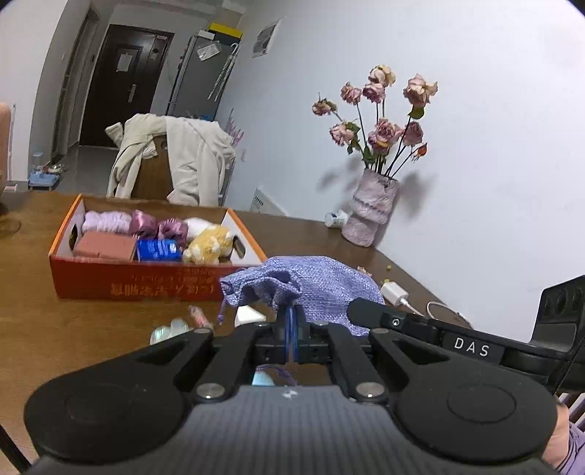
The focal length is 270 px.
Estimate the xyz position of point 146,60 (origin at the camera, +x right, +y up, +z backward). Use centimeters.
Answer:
(-235.3, 296.0, -321.1)

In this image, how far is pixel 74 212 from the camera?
1.161ft

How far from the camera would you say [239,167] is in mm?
2039

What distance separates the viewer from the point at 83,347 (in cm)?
23.6

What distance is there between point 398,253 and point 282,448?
0.882 metres

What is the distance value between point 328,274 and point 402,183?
0.777 metres

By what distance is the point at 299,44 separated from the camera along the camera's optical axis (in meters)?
1.423

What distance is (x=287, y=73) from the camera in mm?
1526

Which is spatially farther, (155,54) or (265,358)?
(155,54)

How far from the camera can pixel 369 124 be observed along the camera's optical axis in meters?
0.954

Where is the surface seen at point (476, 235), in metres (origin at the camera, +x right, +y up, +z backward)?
(0.505, 0.023, -0.624)

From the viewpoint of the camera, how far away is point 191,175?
1117 millimetres

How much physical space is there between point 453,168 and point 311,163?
72.2 centimetres

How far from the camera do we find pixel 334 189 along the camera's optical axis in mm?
1129

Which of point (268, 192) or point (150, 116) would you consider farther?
point (268, 192)

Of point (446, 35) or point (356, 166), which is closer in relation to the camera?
point (446, 35)

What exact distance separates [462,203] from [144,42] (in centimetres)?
484.1

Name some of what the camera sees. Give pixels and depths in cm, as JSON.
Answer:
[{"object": "orange cardboard box", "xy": [146, 287], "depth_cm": 33.5}, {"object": "shiny iridescent bag", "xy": [172, 327], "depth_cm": 27.1}, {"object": "small wrapped sweet", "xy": [199, 316], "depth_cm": 35.5}, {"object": "white card", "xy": [249, 314], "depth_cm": 38.0}, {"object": "white charger", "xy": [395, 294], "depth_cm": 58.1}, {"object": "lilac woven drawstring pouch", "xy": [322, 289], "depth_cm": 17.6}]
